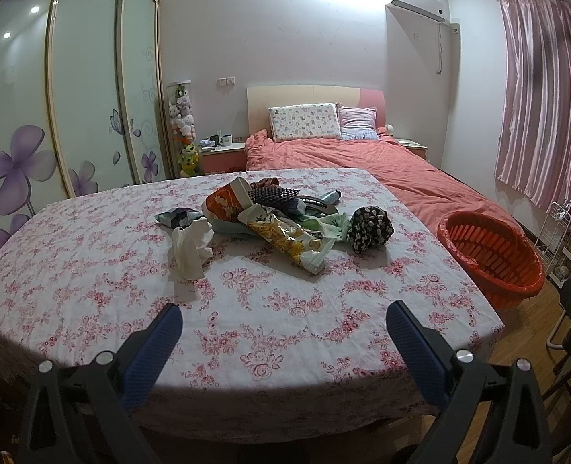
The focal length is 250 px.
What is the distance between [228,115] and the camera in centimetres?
223.5

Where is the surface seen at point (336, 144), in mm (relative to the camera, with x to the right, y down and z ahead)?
(443, -770, 2048)

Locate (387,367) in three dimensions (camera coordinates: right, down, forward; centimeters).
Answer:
(9.9, 13.1, 19.9)

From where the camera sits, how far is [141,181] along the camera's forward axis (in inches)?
64.76

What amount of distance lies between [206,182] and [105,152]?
112.7 centimetres

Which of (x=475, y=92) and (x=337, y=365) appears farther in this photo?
(x=475, y=92)

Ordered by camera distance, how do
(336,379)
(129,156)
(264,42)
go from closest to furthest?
1. (336,379)
2. (129,156)
3. (264,42)

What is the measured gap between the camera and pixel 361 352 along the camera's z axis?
0.216m

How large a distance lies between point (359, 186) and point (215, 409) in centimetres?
53.0

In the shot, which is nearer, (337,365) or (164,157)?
(337,365)

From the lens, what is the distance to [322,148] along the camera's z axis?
195.4 cm

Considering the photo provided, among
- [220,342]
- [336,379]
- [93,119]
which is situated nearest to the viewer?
[336,379]

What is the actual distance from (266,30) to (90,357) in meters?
2.688

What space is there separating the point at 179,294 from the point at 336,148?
6.331 ft

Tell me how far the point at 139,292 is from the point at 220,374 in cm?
16.6

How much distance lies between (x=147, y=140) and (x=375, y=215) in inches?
81.38

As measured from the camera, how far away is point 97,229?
16.94 inches

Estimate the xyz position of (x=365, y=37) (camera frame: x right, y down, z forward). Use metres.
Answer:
(0.861, -2.099, 1.950)

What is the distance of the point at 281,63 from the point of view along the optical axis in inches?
80.35

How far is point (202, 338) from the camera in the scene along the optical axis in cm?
23.1

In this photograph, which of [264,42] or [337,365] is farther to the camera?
[264,42]

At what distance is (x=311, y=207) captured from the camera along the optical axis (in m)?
0.432

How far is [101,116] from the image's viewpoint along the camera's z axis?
1.074 m
